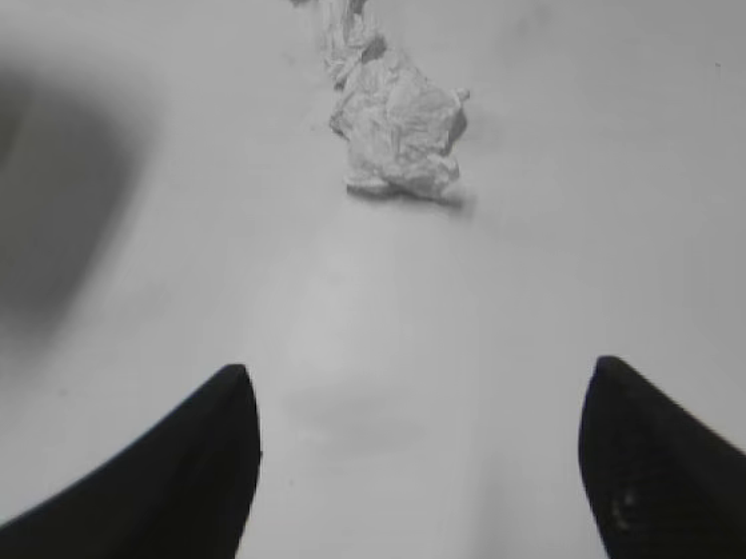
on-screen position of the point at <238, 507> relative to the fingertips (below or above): below
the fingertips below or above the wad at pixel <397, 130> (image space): below
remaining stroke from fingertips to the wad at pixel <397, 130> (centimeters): 23.4
